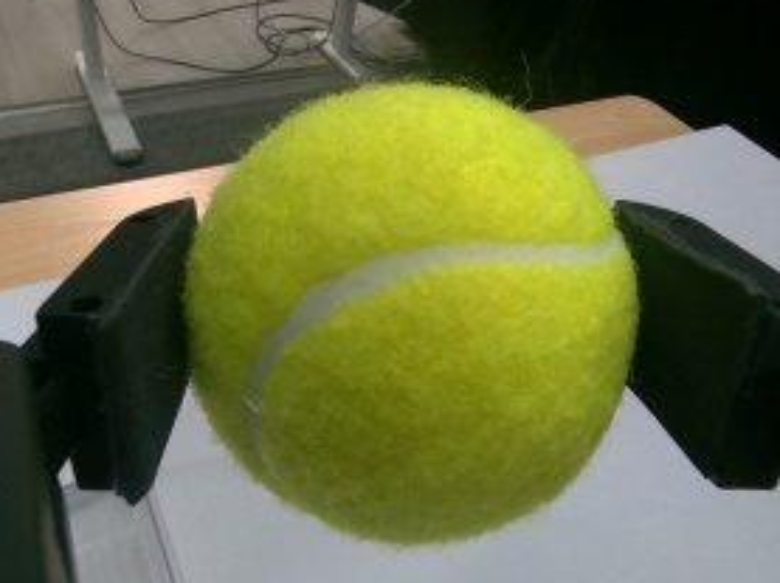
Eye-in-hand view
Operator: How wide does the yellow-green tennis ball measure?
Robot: 67 mm.
